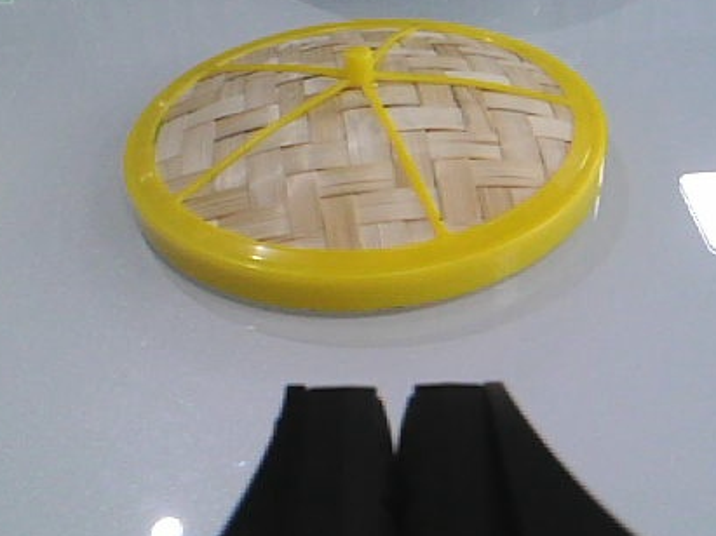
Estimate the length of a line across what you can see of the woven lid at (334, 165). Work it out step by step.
Physical size ≈ 20.8 cm
Endpoints: (126, 165), (600, 165)
Size in pixels = 600 - 126 = 474 px
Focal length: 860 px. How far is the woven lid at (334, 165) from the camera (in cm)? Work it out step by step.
Distance from the camera = focal length * physical size / size in pixels = 860 * 20.8 / 474 = 37.7 cm
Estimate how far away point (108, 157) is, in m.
0.426
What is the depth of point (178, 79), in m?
0.443
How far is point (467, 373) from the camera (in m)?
0.304
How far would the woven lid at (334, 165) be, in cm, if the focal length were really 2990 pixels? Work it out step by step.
Distance from the camera = focal length * physical size / size in pixels = 2990 * 20.8 / 474 = 131.2 cm
